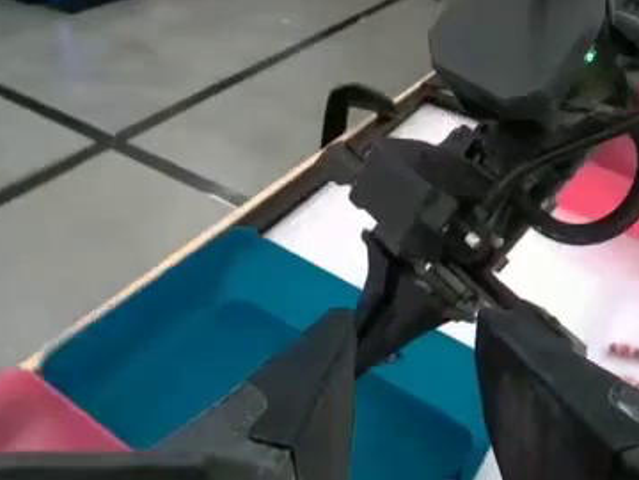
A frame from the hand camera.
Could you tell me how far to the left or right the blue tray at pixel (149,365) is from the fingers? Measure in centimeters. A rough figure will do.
17 to the left
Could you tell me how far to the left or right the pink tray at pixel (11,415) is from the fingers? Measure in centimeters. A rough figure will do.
22 to the left
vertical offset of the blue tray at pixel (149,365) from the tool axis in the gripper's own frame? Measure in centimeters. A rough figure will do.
18 down
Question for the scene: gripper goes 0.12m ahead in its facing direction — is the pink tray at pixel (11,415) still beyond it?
Yes
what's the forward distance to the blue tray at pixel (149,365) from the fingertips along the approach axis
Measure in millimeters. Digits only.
274
